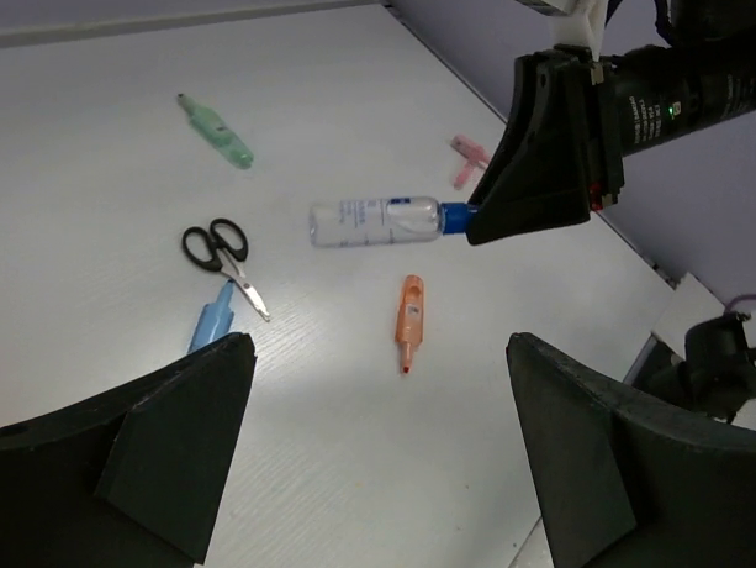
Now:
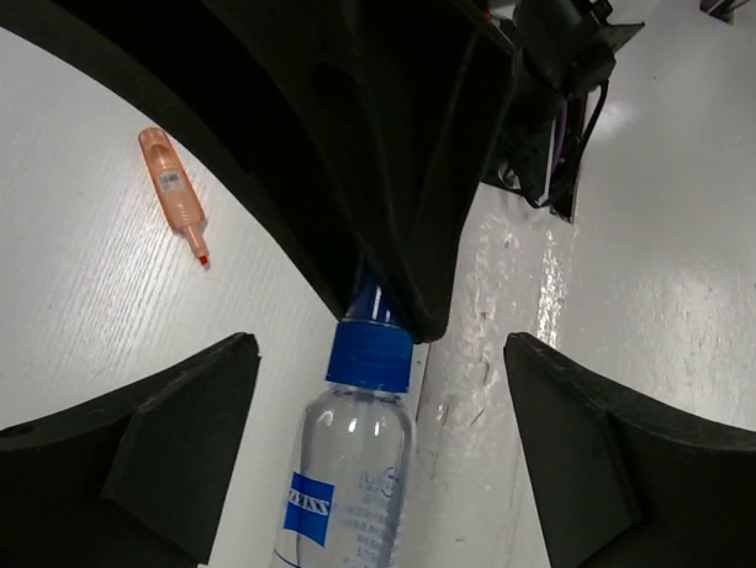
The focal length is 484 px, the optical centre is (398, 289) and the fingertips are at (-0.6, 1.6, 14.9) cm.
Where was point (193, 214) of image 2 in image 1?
[415, 337]
